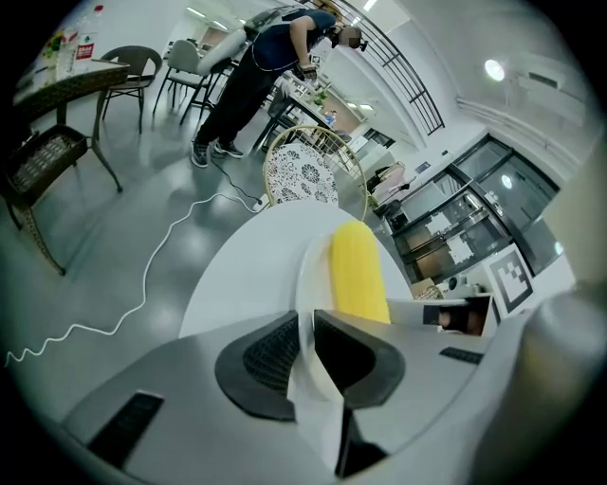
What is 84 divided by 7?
It is 12.
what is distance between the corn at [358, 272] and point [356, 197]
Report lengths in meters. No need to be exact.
Close to 3.8 m.
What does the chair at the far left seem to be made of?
It seems to be made of a woven, wicker-like material.
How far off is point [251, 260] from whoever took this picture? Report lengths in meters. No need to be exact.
Somewhere near 0.1 m.
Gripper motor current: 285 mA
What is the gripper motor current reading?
The gripper motor current is 285 mA.
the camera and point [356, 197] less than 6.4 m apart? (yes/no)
Yes
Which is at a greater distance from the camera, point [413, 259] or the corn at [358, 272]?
Point [413, 259], by depth.
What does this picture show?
It shows a wide-angle view from a gripper at a pale table in a bright room with furniture and someone standing in the background.
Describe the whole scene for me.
A gripper is reaching toward a white round table with a yellow, rounded object near its jaws. Behind it is a bright indoor room with chairs, tables, a white cable running across a grey floor, and someone in dark clothes bending forward. Large dark-framed glass panels are on the right.
